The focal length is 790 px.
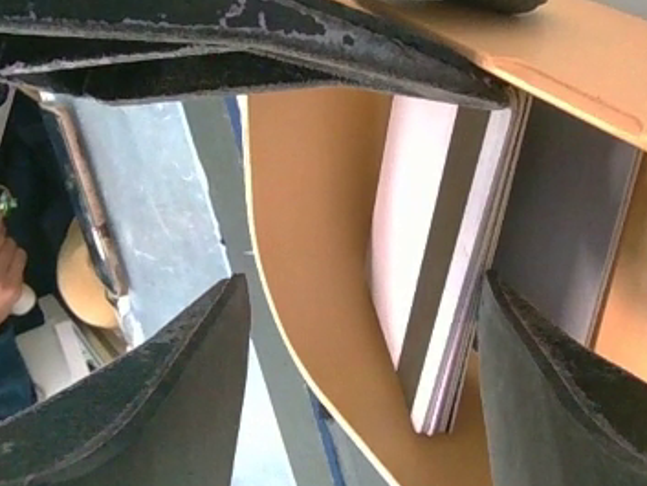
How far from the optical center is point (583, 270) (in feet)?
0.479

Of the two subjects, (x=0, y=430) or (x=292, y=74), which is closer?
(x=0, y=430)

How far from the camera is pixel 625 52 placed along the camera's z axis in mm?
106

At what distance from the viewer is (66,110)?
2.022 ft

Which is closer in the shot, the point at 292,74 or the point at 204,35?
the point at 204,35

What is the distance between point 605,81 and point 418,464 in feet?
0.320

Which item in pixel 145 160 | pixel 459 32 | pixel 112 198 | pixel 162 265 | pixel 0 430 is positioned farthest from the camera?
pixel 112 198

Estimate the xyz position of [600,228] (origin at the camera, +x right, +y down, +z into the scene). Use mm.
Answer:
(50, -3, 141)

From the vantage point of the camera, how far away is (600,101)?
91 mm

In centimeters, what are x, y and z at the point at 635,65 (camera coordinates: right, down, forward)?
(4.1, -2.3, 10.1)

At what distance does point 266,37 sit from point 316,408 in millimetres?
267

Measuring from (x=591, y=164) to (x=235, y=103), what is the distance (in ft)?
0.636

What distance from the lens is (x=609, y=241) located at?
0.141 m

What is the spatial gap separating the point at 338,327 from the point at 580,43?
0.319 ft

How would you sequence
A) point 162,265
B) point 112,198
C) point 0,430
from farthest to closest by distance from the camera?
point 112,198 → point 162,265 → point 0,430

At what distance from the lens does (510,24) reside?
0.379ft

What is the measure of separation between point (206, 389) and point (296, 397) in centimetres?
26.5

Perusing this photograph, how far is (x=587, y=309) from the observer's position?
0.149 metres

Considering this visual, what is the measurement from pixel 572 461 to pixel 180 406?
0.146ft

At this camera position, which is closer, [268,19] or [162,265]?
[268,19]

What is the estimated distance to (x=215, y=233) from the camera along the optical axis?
387 mm

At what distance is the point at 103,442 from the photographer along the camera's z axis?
3.04 inches

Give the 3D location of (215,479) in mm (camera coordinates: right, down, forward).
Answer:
(-15, 34, 116)
